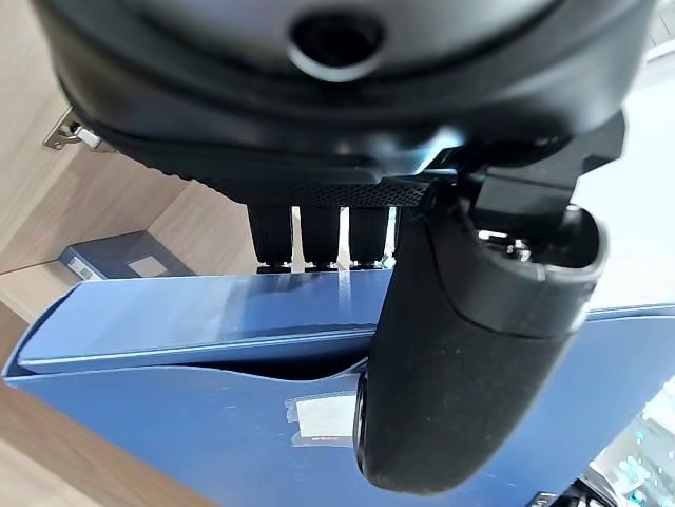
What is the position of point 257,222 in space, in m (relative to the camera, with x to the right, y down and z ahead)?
(-0.039, -0.017, 0.130)

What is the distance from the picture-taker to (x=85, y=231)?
48.7 cm

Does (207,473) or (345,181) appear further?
(207,473)

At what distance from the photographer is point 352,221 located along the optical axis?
0.132 metres

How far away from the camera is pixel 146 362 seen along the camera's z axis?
106 millimetres

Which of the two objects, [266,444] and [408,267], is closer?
[408,267]

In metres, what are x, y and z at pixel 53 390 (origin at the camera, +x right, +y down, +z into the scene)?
(-0.101, 0.042, 0.107)

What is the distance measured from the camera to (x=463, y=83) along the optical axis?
4.7 cm

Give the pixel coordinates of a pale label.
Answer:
[323, 415]

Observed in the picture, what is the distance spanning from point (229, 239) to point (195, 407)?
65.2cm

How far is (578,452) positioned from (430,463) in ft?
0.553

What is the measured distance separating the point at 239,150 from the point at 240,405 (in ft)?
0.316

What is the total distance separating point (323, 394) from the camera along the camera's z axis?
0.114m

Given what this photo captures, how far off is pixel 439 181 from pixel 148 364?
10.8cm

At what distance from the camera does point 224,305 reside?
11.8 cm

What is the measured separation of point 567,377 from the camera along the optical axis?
0.142m

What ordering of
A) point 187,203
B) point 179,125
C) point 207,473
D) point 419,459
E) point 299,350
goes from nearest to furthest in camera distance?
point 179,125, point 419,459, point 299,350, point 207,473, point 187,203

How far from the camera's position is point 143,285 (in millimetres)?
127
